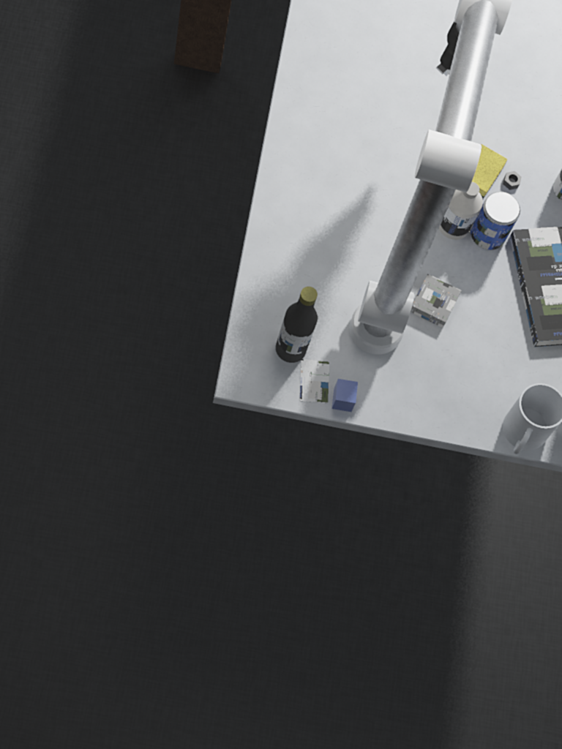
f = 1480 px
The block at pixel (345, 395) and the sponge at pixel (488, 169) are 0.6 m apart.
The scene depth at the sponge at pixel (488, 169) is 3.0 m.
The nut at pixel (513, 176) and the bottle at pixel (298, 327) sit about 0.7 m from each other.
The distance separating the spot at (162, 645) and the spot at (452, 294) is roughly 1.2 m.
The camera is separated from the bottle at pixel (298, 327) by 2.7 m.
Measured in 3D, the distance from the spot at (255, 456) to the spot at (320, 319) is 0.9 m.
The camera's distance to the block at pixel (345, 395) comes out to 2.7 m.
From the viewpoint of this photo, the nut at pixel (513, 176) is 3.0 m away.
